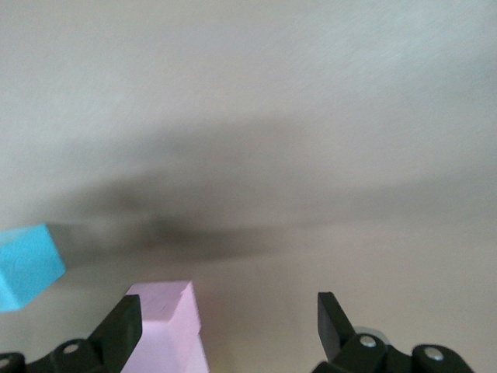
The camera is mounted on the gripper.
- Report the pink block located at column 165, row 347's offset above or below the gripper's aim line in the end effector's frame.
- Roughly 8.2 centimeters down.
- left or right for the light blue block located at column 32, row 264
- Confirmed: left.
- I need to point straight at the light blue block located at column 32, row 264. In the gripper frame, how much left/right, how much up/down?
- Go 18.4 centimeters left and 2.1 centimeters down.
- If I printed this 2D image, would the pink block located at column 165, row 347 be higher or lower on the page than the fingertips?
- In the 2D image, the pink block located at column 165, row 347 appears lower than the fingertips.
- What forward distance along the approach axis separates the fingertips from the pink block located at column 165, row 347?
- The pink block located at column 165, row 347 is 7.5 centimeters ahead.
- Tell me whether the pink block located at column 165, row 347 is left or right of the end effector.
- Looks like left.
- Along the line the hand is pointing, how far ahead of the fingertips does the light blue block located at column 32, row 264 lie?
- That'd be 10.3 centimeters.
